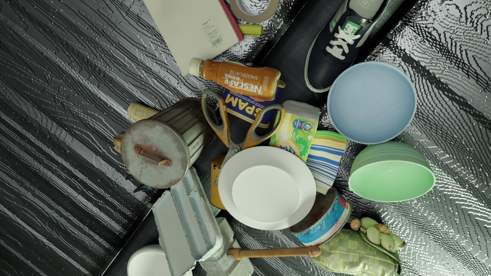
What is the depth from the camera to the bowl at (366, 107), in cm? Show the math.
Edges: (326, 102), (417, 102)
Physical size parallel to the image plane ≈ 16.7 cm
Size in the image = 417 - 326 = 91 px
Focal length ≈ 350 px
Distance from the camera = focal length * physical size / size in the image = 350 * 16.7 / 91 = 64.2 cm
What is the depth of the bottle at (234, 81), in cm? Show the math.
Edges: (189, 65), (277, 86)
Physical size parallel to the image plane ≈ 16.6 cm
Size in the image = sqrt((277 - 189)^2 + (86 - 65)^2) = 90 px
Distance from the camera = focal length * physical size / size in the image = 350 * 16.6 / 90 = 64.6 cm
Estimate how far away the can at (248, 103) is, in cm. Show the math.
Edges: (221, 95), (281, 95)
Physical size parallel to the image plane ≈ 12.0 cm
Size in the image = 281 - 221 = 60 px
Distance from the camera = focal length * physical size / size in the image = 350 * 12.0 / 60 = 70.0 cm
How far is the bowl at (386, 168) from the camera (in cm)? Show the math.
Edges: (348, 176), (435, 175)
Physical size parallel to the image plane ≈ 16.4 cm
Size in the image = sqrt((435 - 348)^2 + (176 - 175)^2) = 87 px
Distance from the camera = focal length * physical size / size in the image = 350 * 16.4 / 87 = 66.0 cm
